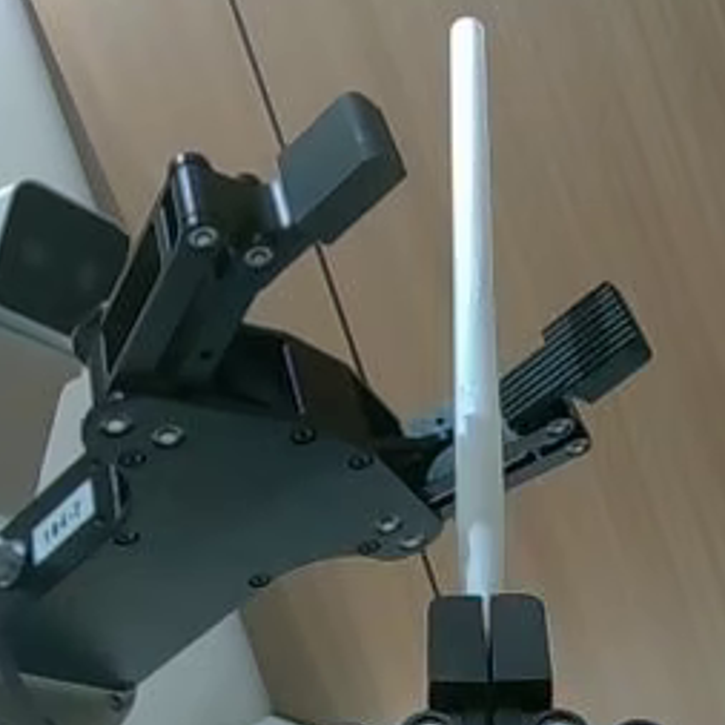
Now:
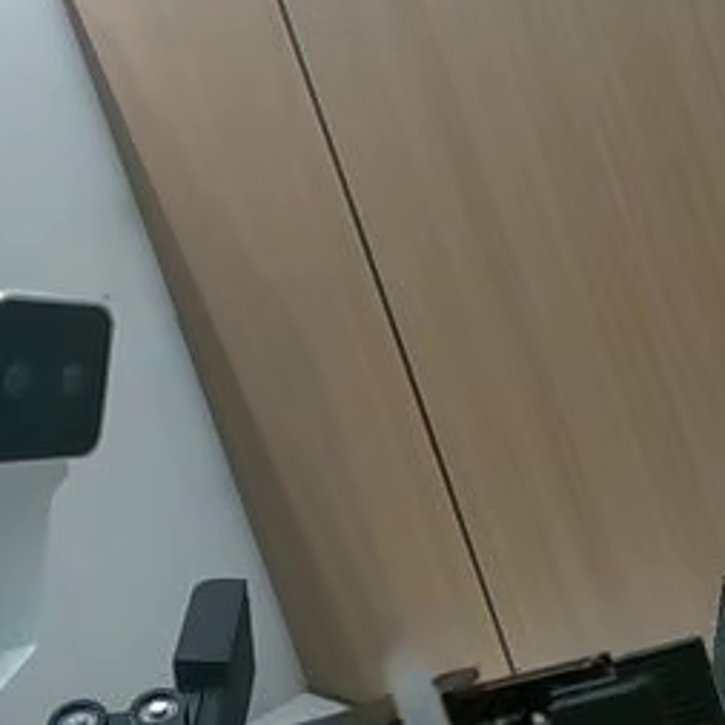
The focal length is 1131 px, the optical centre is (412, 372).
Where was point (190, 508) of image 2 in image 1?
hidden
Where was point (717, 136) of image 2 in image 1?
[670, 168]
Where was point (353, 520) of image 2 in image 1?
hidden
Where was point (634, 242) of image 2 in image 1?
[589, 273]
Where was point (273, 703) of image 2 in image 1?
out of view
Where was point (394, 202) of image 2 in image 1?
hidden
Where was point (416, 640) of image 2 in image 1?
[379, 666]
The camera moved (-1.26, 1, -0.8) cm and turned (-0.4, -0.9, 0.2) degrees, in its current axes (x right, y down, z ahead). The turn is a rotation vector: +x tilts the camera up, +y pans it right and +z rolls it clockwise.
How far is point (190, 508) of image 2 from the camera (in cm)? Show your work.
In image 1: hidden, so can't triangulate
Estimated depth ~ 91.7 cm
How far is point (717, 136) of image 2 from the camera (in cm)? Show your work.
In image 1: (670, 168)
Lens distortion: small
With the camera's turn undone = (670, 168) rotated by (0.4, 0.9, -0.2) degrees = (688, 158)
Parallax in x = 688 - 717 = -29 px
Pixels from centre = 688 - 412 = 276 px
Depth = (focal length * move right - pixels from centre * move ahead) / parallax = (1131 * (-1.26) - 276 * (-0.8)) / (-29) = (-1425.06 - (-220.8)) / (-29) = -1204.26 / (-29) = 41.5 cm
